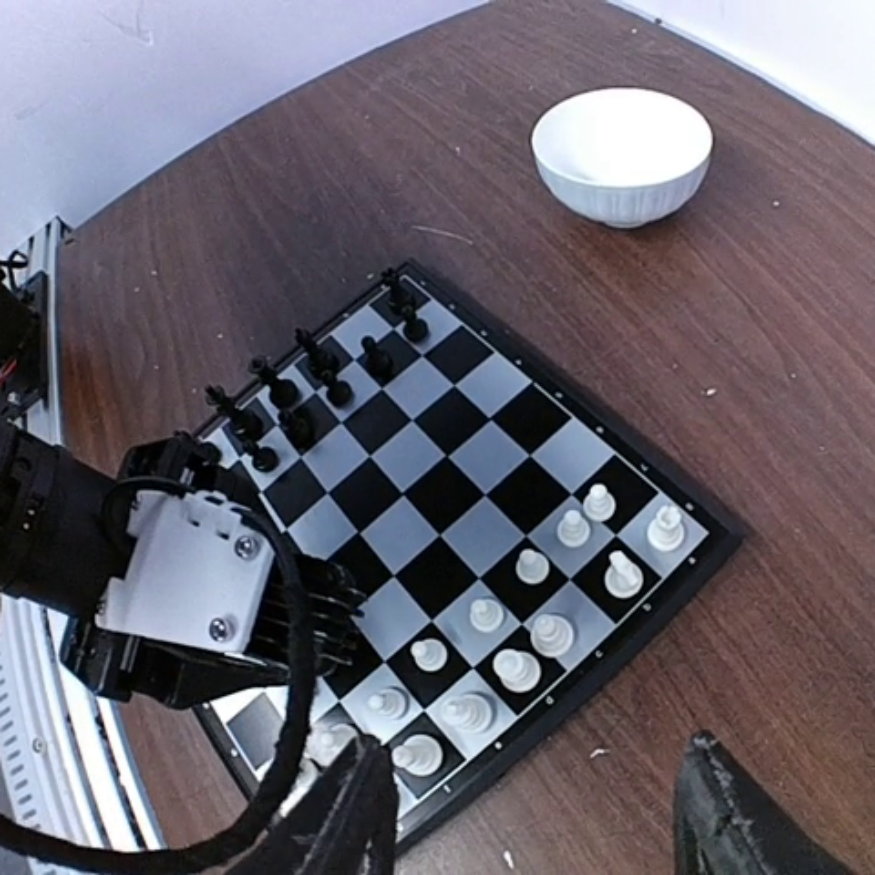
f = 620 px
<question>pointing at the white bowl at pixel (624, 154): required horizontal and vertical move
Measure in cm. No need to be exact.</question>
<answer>right: 7, then up: 11</answer>
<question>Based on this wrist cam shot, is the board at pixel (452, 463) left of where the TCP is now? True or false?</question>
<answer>True.</answer>
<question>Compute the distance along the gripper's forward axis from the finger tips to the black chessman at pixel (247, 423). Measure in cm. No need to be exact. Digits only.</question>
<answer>27</answer>
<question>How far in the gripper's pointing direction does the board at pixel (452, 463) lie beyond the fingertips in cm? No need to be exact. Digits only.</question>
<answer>23</answer>
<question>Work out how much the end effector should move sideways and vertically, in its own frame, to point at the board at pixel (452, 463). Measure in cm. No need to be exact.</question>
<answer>left: 4, then down: 6</answer>
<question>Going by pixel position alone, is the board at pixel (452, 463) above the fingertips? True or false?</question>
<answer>True.</answer>
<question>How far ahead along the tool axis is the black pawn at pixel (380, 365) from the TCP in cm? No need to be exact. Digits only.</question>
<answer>29</answer>
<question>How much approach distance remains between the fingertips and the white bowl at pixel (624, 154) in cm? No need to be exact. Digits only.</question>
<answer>41</answer>
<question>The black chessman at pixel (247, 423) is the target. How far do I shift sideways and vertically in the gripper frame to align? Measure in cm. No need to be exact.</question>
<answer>left: 17, then down: 5</answer>
